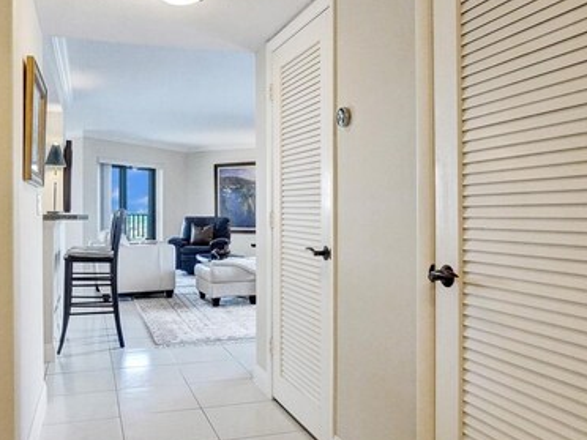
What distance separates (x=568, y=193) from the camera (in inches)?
48.3

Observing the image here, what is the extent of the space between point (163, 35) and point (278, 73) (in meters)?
0.70

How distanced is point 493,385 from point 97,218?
320 inches

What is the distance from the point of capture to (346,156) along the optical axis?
2.28 metres

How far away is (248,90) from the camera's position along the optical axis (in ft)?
18.9

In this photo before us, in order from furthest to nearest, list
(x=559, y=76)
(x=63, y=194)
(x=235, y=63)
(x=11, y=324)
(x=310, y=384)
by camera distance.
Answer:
1. (x=63, y=194)
2. (x=235, y=63)
3. (x=310, y=384)
4. (x=11, y=324)
5. (x=559, y=76)

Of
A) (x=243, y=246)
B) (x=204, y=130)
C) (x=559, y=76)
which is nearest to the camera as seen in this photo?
(x=559, y=76)

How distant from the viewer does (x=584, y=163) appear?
3.89ft

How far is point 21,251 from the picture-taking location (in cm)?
204

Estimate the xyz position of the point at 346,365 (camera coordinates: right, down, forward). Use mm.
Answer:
(220, 613, 2276)

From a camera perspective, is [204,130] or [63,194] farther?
[204,130]

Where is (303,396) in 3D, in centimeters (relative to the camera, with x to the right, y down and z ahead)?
(5, 89, 271)

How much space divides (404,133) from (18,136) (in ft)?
4.67

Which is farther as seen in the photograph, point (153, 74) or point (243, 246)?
point (243, 246)

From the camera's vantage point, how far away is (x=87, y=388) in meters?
3.14

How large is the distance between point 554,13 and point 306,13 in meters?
1.57

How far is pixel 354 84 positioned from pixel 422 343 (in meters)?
1.08

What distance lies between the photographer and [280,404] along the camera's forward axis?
2.99 meters

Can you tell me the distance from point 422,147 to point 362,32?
690mm

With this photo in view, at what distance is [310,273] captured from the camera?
2.66m

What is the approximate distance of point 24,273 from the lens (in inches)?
86.5

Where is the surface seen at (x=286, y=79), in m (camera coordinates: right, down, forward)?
(-0.04, -0.76, 2.90)

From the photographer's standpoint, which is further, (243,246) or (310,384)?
(243,246)
